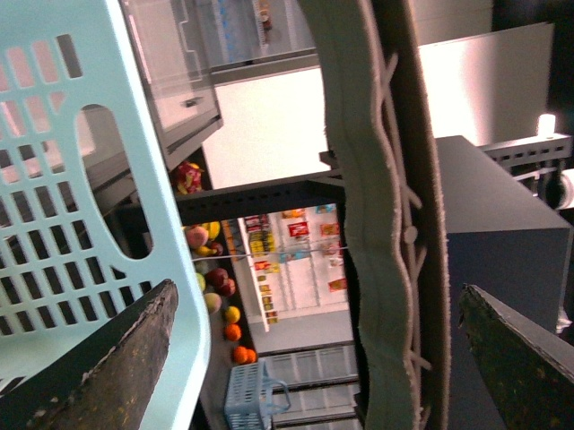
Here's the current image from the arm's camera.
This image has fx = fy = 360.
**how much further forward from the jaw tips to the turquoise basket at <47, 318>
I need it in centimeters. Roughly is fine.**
13 cm.

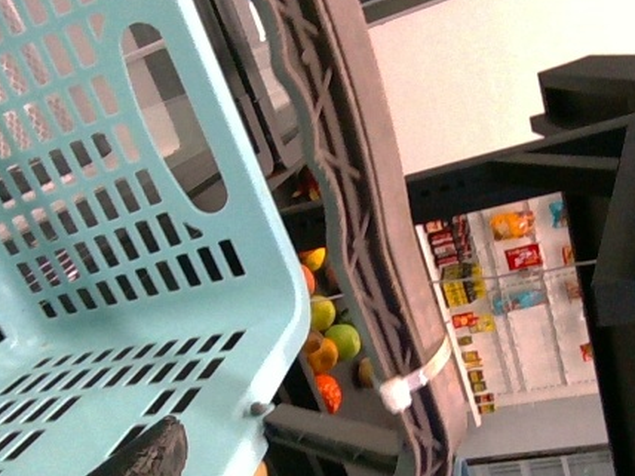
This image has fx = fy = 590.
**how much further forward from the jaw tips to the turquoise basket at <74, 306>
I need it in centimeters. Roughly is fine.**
26 cm.

